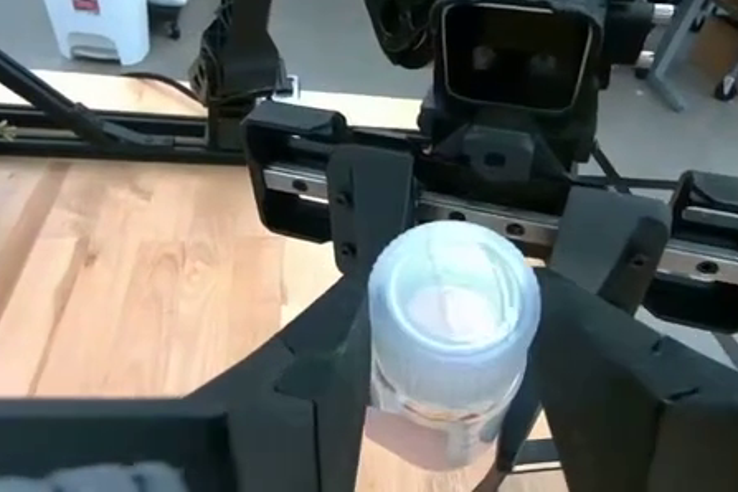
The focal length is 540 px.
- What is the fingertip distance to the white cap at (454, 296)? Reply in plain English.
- Measured from the fingertips, the white cap at (454, 296) is 0.01 m away.
